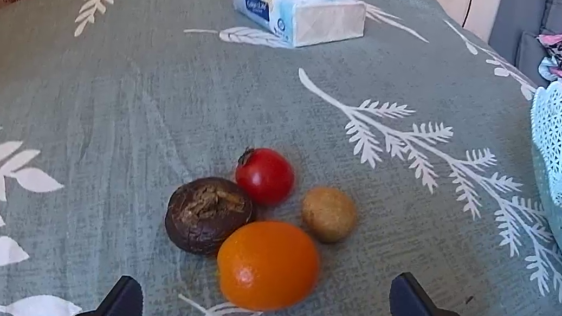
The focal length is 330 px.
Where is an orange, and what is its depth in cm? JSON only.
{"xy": [267, 264], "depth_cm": 12.2}
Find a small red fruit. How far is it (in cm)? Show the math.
Location: (264, 174)
Endpoints: (243, 153), (288, 198)
Span in the image = √((288 - 243)² + (198 - 153)²) = 64 px
Actual span ≈ 3.1 cm
Depth = focal length × actual span / span in the image = 330 × 3.1 / 64 = 16.0 cm
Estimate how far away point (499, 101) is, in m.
0.268
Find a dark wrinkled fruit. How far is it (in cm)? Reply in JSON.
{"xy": [207, 214], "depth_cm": 14.2}
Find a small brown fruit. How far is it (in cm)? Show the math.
Location: (328, 214)
Endpoints: (329, 187), (329, 244)
Span in the image = 244 - 187 = 57 px
Actual span ≈ 2.7 cm
Depth = focal length × actual span / span in the image = 330 × 2.7 / 57 = 15.6 cm
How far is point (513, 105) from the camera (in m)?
0.265
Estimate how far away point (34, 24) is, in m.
0.318
